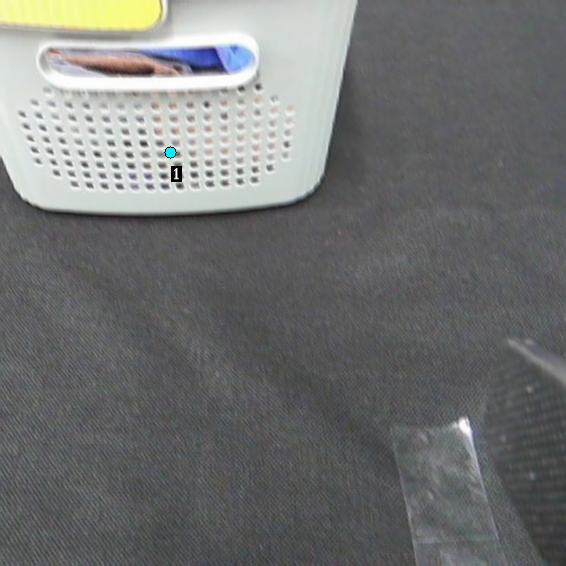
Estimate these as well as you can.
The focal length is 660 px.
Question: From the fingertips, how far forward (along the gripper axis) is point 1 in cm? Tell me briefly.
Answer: Around 31.4 centimetres to go.

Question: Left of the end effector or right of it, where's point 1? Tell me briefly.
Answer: left

